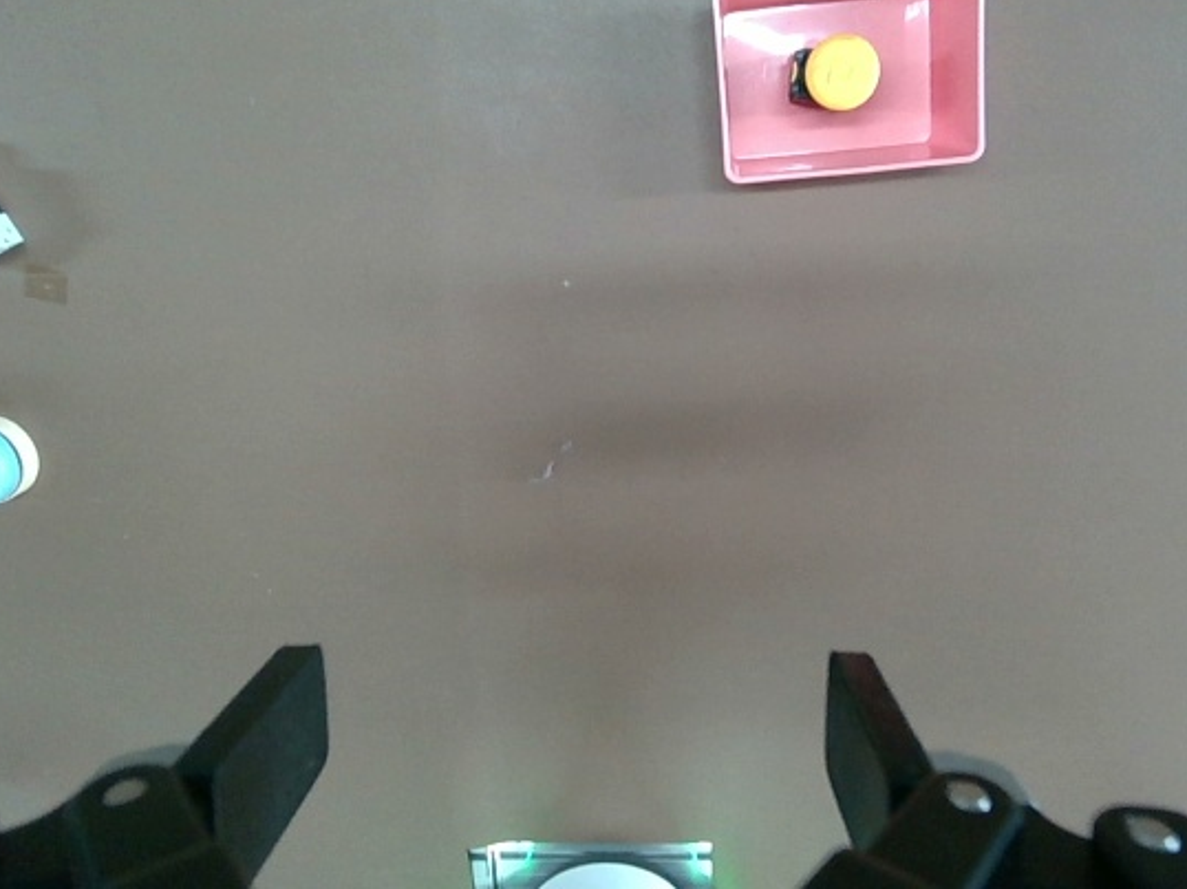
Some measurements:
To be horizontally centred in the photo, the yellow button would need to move left.
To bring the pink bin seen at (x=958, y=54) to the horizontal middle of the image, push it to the left.
